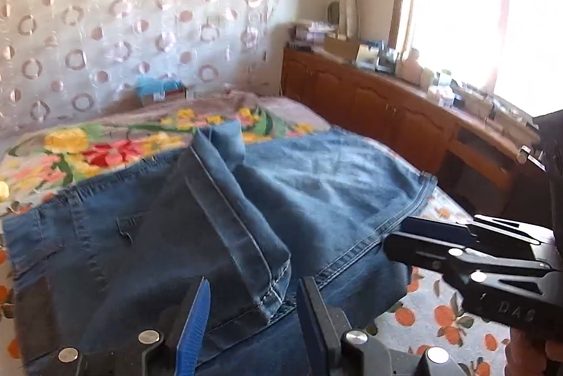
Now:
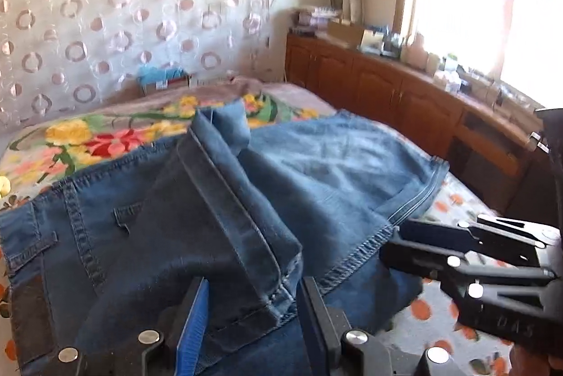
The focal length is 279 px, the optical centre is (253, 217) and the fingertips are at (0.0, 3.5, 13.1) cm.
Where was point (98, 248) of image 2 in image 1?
[101, 254]
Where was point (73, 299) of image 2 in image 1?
[78, 303]
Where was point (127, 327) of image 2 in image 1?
[129, 327]
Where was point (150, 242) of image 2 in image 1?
[152, 249]
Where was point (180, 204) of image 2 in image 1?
[181, 215]
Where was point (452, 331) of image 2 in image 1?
[436, 337]
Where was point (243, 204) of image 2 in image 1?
[239, 216]
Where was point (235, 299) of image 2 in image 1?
[230, 300]
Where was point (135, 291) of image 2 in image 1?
[137, 294]
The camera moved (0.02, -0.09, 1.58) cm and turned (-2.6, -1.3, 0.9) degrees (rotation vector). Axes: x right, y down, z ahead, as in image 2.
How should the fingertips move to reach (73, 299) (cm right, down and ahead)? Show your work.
Same point in image 1: (78, 303)
Lens distortion: significant, but it mostly cancels in the depth
With the camera's turn undone = (78, 303) rotated by (2.6, 1.3, -0.9) degrees = (90, 291)
Parallax in x = 90 − 73 = 17 px
Pixels from centre = 90 − 253 = -163 px
Depth = (focal length × move right − pixels from centre × move ahead) ÷ parallax = (279 × 0.02 − (-163) × 1.58) ÷ 17 = (5.58 − (-257.54)) ÷ 17 = 263.12 ÷ 17 = 15.5 cm
Right of the camera ≈ -12.2 cm
Down from the camera ≈ 5.5 cm
From the fingertips = (right, down, depth) − fingertips = (-12.2, 5.5, 15.5) − (0.0, 3.5, 13.1) = (-12.2, 2.0, 2.4) cm
If I closed now, would that point be between the fingertips? no
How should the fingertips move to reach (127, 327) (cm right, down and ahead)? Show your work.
Same point in image 1: (129, 327)
Lens distortion: significant, but it mostly cancels in the depth
With the camera's turn undone = (129, 327) rotated by (2.6, 1.3, -0.9) degrees = (140, 313)
Parallax in y = 313 − 327 = -14 px
Pixels from centre = 313 − 217 = 96 px
Depth = (focal length × move down − pixels from centre × move ahead) ÷ parallax = (279 × (-0.09) − 96 × 1.58) ÷ (-14) = (-25.11 − 151.68) ÷ (-14) = -176.79 ÷ (-14) = 12.6 cm
Right of the camera ≈ -6.5 cm
Down from the camera ≈ 5.7 cm
From the fingertips = (right, down, depth) − fingertips = (-6.5, 5.7, 12.6) − (0.0, 3.5, 13.1) = (-6.5, 2.2, -0.5) cm
If I closed now, would that point be between the fingertips? no
